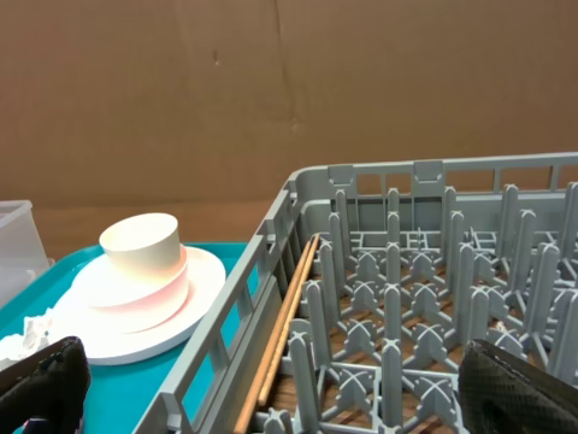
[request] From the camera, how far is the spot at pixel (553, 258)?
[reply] Approximately 27.5 cm.
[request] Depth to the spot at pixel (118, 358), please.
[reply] Approximately 33.4 cm.
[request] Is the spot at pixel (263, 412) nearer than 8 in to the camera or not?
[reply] No.
